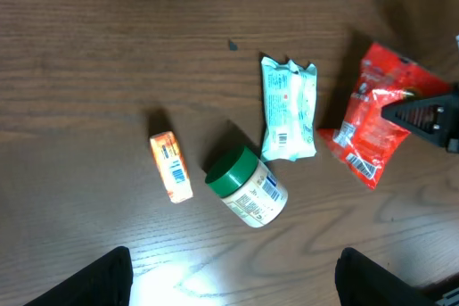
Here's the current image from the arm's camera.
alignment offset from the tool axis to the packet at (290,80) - right: 75 millimetres, up: 1 millimetre
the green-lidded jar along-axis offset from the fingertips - 206 millimetres
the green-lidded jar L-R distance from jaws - right: 10 millimetres
